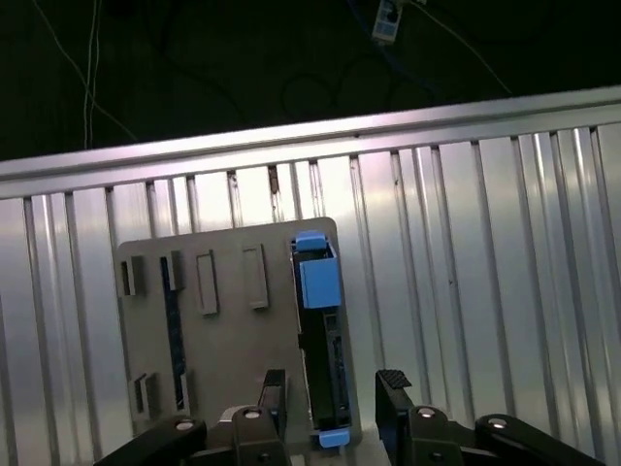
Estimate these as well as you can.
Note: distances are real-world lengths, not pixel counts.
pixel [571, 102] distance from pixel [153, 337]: 46.3 cm
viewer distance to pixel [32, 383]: 36.6 cm
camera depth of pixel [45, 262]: 36.9 cm
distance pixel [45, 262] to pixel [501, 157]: 45.6 cm
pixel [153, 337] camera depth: 35.9 cm
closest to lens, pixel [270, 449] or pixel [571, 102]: pixel [270, 449]
